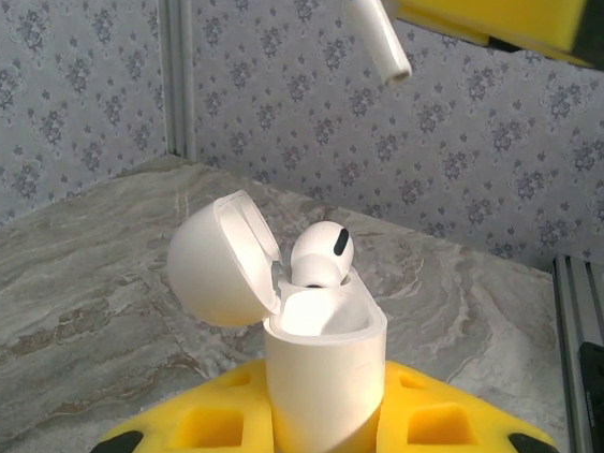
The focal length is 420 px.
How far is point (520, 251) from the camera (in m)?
0.698
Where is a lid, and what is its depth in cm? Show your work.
Location: (222, 258)
Edge pixels: (197, 212), (252, 322)
Apparent size = √((252 - 197)² + (322 - 212)²) = 123 px
Actual size ≈ 2.0 cm
Distance = focal length · actual size / apparent size = 420 · 2.0 / 123 = 6.8 cm
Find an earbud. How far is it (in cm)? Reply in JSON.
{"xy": [323, 251], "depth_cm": 9.3}
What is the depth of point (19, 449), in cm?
32.1
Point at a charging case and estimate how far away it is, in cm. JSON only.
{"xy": [344, 317], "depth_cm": 7.5}
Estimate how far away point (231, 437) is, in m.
0.070
